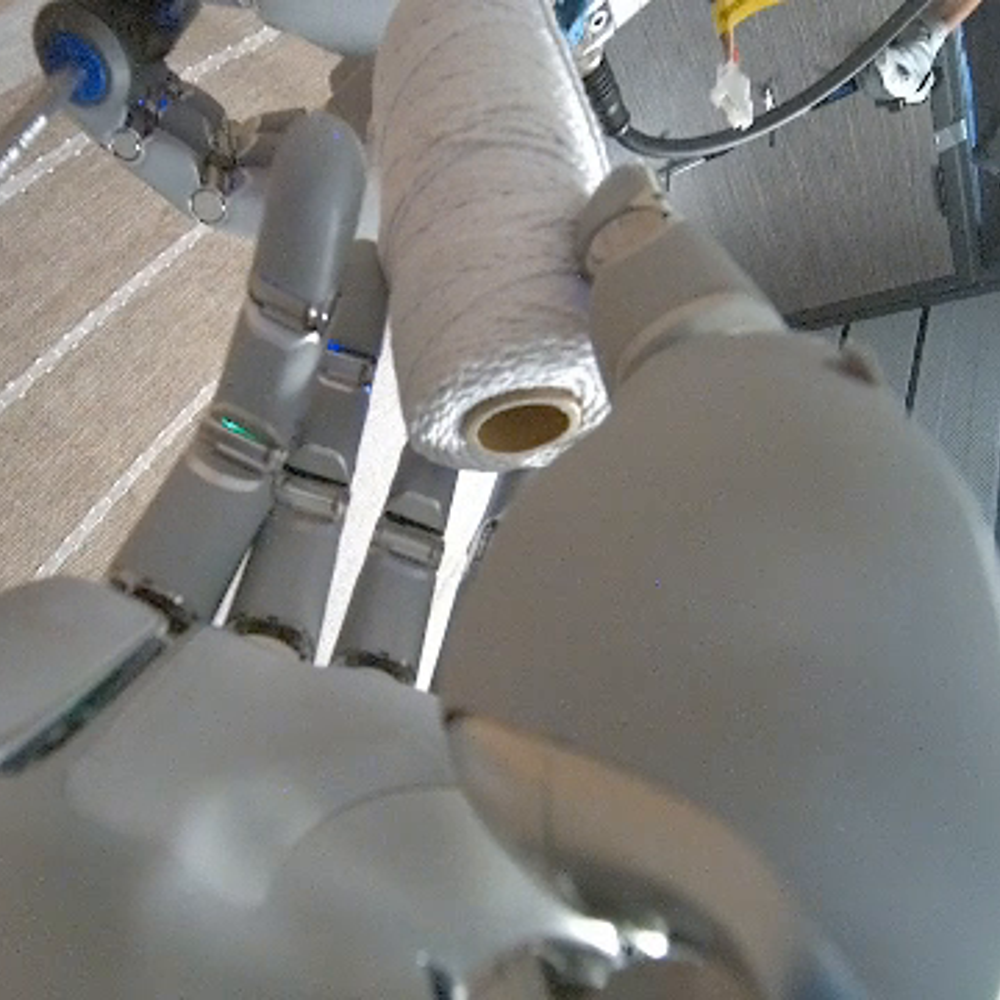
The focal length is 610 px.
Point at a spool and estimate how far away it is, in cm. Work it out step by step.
Position in the image: (490, 226)
Endpoints: (379, 234), (584, 234)
Apparent span = 584 - 379 = 205 px
Real span ≈ 4.1 cm
Distance from the camera = focal length × real span / apparent span = 610 × 4.1 / 205 = 12.2 cm
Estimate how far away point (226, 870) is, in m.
0.053
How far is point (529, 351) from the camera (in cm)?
10.7
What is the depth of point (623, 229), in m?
0.105
